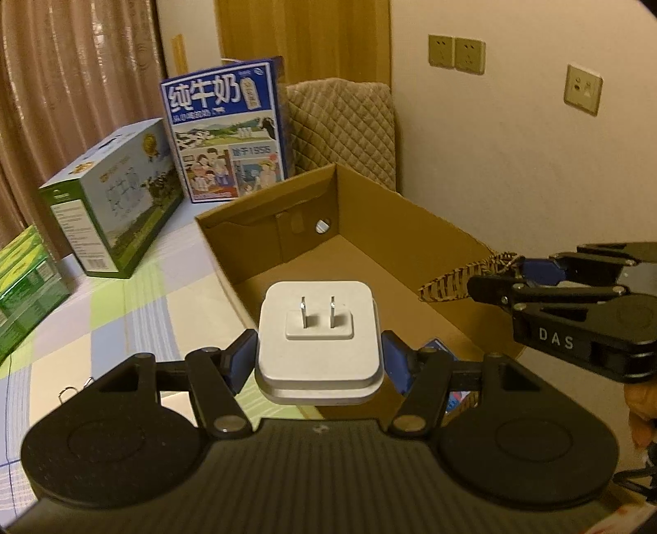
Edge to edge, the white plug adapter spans 55mm.
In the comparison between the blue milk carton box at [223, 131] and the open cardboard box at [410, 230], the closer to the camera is the open cardboard box.
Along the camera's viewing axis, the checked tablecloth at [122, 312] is 408mm out.
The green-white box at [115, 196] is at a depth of 420mm.
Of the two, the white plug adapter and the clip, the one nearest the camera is the white plug adapter.
